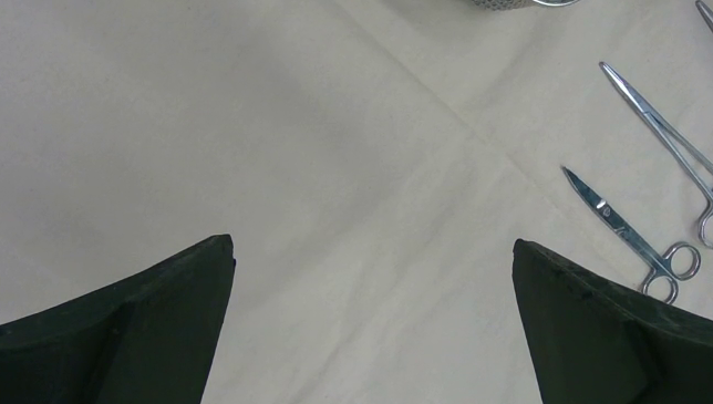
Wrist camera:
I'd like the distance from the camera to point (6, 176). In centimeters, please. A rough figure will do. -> Around 26 centimeters.
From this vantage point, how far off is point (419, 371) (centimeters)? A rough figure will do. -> It's about 32 centimeters away.
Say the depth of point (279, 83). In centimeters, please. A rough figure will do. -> That's 27 centimeters.
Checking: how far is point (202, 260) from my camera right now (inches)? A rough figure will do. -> About 5 inches from the camera.
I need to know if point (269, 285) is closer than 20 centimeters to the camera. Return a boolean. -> false
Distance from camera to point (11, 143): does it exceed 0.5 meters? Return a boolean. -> false
